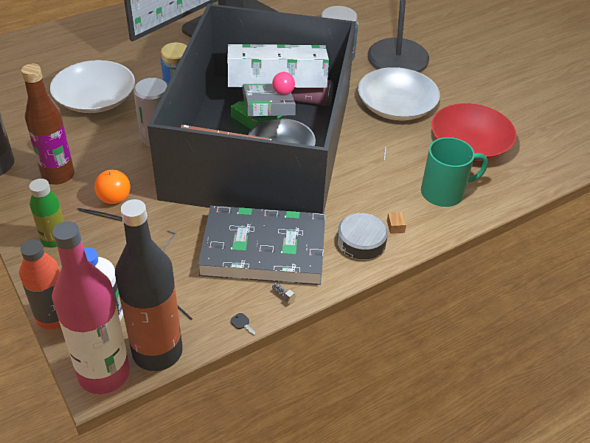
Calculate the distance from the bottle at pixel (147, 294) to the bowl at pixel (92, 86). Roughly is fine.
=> About 0.8 metres, straight-line.
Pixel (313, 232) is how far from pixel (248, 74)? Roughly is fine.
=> Estimated: 0.4 metres.
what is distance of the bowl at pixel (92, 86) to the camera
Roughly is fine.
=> The camera is 1.6 metres from the bowl at pixel (92, 86).
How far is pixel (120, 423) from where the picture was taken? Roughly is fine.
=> Roughly 2.1 metres from the viewpoint.
